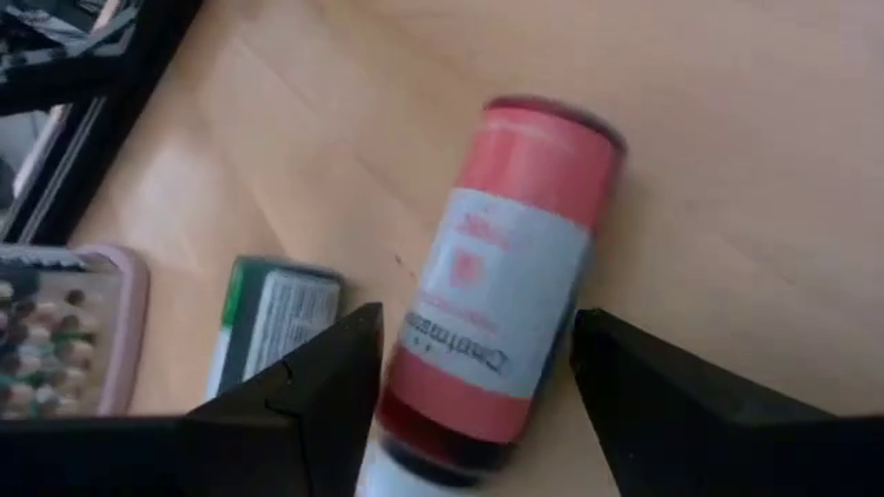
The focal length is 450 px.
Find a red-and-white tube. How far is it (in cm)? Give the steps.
Position in the image: (492, 332)
Edge pixels: (420, 284), (560, 335)
Span in pixels = sqrt((560 - 420)^2 + (335 - 284)^2) = 149 px
Physical span ≈ 3.2 cm
Distance = focal length * physical span / span in pixels = 450 * 3.2 / 149 = 9.7 cm
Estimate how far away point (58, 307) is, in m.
0.213
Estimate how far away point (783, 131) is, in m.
0.095
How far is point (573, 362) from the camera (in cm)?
10.3
